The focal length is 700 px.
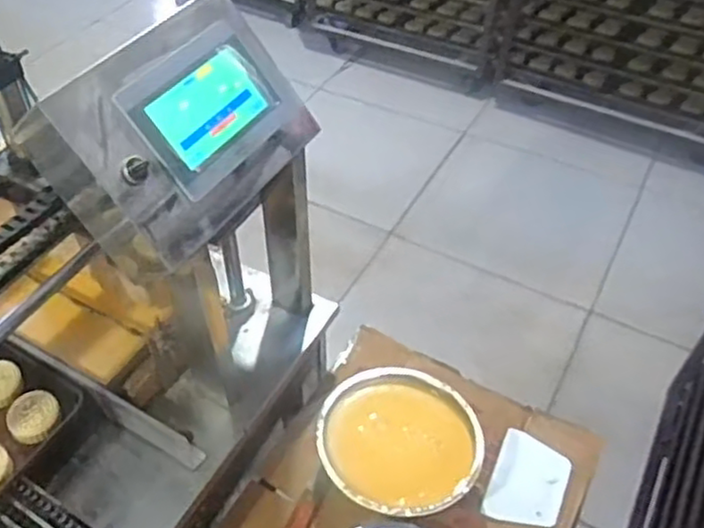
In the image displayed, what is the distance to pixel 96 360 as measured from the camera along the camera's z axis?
98.9 cm

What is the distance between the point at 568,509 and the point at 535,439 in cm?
12.0

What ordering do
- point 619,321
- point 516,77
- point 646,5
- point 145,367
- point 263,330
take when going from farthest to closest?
point 516,77
point 646,5
point 619,321
point 263,330
point 145,367

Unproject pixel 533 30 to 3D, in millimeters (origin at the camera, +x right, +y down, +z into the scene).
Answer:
(638, -842, 2604)

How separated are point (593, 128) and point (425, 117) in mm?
635

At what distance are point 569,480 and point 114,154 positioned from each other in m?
0.795

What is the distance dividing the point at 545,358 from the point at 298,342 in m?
1.095

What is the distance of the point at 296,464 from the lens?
3.537ft

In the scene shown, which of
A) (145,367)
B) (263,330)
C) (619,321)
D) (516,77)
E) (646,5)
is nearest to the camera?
(145,367)

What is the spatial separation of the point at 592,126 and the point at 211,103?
227.6 cm

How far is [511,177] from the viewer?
8.721 feet

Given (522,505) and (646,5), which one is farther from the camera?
(646,5)

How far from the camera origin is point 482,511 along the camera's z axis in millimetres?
1050

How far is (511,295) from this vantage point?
2.052m

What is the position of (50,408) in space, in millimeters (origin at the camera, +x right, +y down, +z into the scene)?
(-424, 205, 933)

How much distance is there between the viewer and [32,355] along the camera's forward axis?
96.8 centimetres

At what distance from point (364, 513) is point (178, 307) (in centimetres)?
39.5

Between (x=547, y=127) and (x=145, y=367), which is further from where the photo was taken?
(x=547, y=127)

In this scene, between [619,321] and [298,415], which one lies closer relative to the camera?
[298,415]

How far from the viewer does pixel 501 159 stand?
2663 millimetres

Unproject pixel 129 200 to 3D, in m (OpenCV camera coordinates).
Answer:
(-0.240, -0.068, 0.722)

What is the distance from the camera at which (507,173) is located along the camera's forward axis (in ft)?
8.727

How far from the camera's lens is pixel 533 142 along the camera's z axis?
270.2cm
